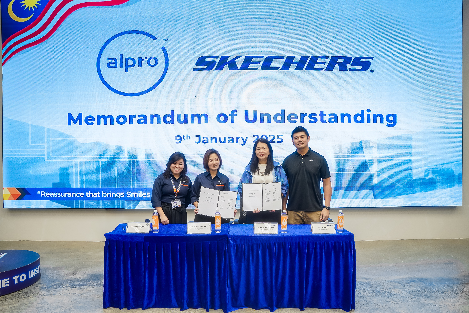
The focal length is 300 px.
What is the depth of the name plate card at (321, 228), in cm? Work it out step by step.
Opposite edges: (311, 228), (335, 227)
True span ≈ 19.0 cm
Apparent span = √((335 − 311)² + (228 − 227)²) = 24 px
Distance from the camera = focal length × true span ÷ apparent span = 300 × 19.0 ÷ 24 = 237.5 cm
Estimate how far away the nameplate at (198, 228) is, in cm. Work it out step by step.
Opposite edges: (186, 227), (211, 227)
True span ≈ 19.4 cm
Apparent span = 211 − 186 = 25 px
Distance from the camera = focal length × true span ÷ apparent span = 300 × 19.4 ÷ 25 = 232.8 cm
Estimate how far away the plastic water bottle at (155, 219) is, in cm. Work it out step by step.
Opposite edges: (155, 209), (155, 233)
True span ≈ 19.0 cm
Apparent span = 233 − 209 = 24 px
Distance from the camera = focal length × true span ÷ apparent span = 300 × 19.0 ÷ 24 = 237.5 cm
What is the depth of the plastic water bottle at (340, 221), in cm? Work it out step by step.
Opposite edges: (340, 209), (340, 232)
True span ≈ 18.5 cm
Apparent span = 232 − 209 = 23 px
Distance from the camera = focal length × true span ÷ apparent span = 300 × 18.5 ÷ 23 = 241.3 cm
